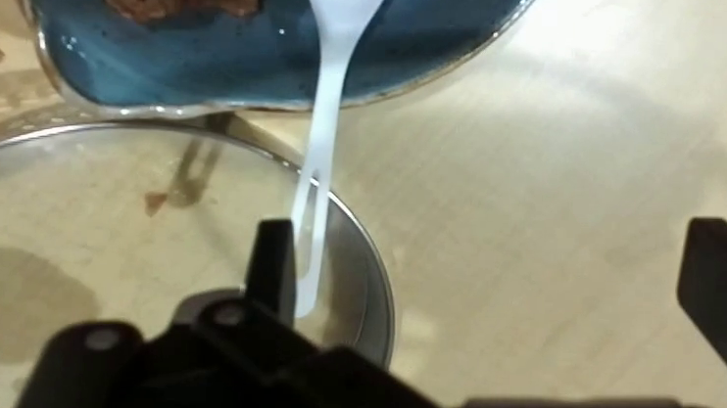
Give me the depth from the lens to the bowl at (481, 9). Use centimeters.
I'd estimate 24.2 cm.
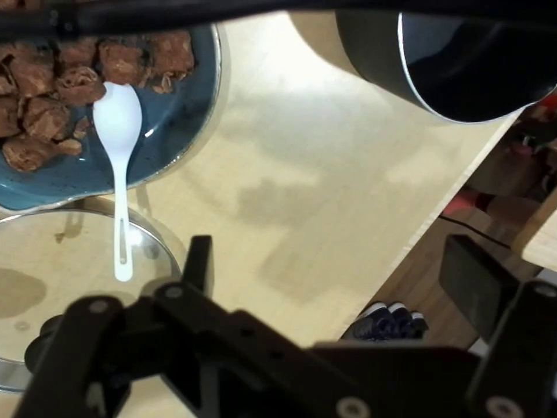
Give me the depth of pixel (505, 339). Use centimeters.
I'd estimate 9.3 cm.
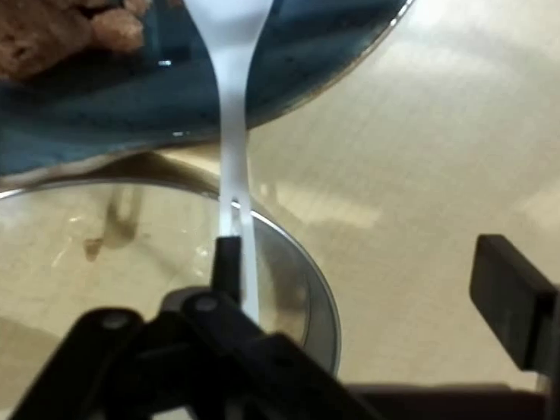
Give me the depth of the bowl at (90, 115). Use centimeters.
I'd estimate 16.9 cm.
